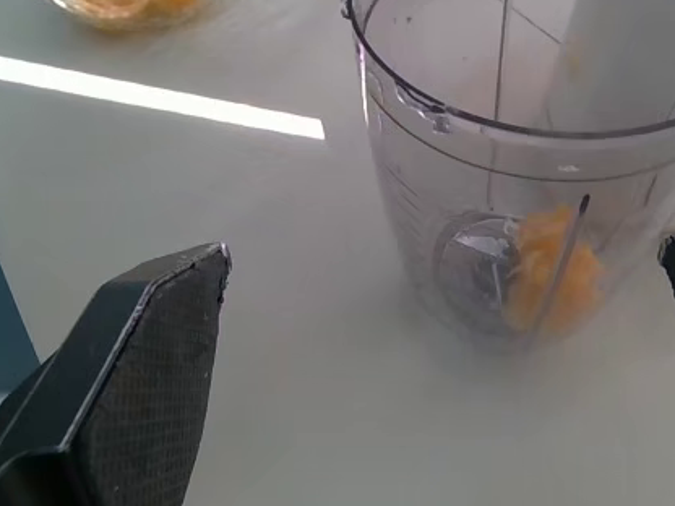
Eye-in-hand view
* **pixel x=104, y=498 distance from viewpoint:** 6.2 centimetres
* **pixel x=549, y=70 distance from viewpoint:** 27.6 centimetres
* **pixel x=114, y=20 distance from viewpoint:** 44.7 centimetres
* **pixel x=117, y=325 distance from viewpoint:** 7.1 centimetres
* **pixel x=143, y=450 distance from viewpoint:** 7.1 centimetres
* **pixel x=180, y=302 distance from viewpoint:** 8.0 centimetres
